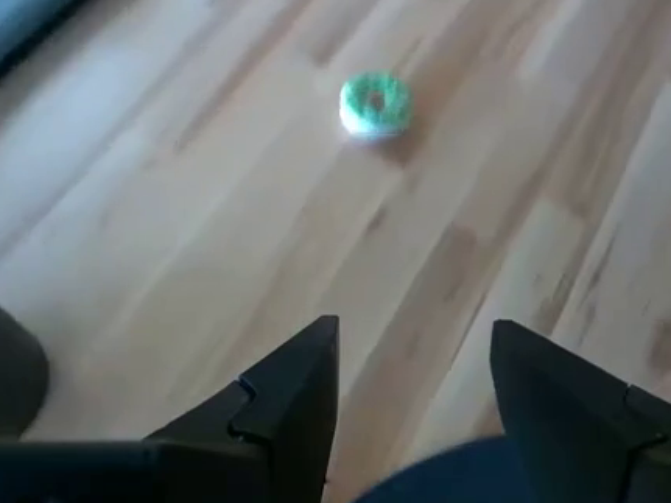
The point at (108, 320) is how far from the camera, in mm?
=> 313
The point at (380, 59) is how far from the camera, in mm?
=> 382
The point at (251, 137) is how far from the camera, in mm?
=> 359
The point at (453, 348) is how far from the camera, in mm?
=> 298
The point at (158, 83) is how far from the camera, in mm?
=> 378
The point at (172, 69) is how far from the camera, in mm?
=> 383
